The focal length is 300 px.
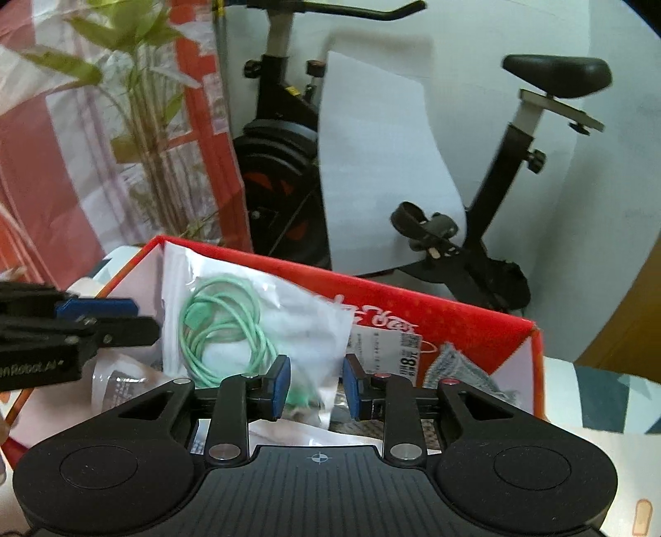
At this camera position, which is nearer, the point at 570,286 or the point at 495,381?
the point at 495,381

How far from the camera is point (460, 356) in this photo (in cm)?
18.2

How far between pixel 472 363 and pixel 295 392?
0.399 ft

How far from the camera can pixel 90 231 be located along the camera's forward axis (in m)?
0.422

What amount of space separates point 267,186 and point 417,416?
84.0 cm

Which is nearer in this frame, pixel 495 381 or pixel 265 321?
pixel 265 321

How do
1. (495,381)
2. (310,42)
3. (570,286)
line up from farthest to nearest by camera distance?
(310,42), (570,286), (495,381)

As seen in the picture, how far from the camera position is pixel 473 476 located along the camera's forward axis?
4.5cm

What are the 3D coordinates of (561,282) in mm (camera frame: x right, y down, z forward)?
(678, -18, 650)

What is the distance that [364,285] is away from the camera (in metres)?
0.191

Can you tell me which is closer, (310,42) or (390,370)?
(390,370)

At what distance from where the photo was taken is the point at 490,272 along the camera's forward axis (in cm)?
92.7

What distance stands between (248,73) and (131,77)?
34.6cm

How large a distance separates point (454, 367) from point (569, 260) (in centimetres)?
74.9

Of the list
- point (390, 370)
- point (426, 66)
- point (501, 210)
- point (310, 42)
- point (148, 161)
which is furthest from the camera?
point (501, 210)

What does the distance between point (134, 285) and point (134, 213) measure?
35.6 cm

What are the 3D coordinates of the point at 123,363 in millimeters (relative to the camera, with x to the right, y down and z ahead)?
(-138, 54, 187)

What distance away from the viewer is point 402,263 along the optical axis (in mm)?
728

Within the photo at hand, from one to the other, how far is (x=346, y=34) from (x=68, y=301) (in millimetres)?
977

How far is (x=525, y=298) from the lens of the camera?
2.846 feet

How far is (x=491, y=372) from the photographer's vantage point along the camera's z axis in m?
0.187

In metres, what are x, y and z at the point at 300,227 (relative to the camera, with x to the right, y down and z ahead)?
(-0.042, -0.178, 0.877)

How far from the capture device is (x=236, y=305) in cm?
16.2
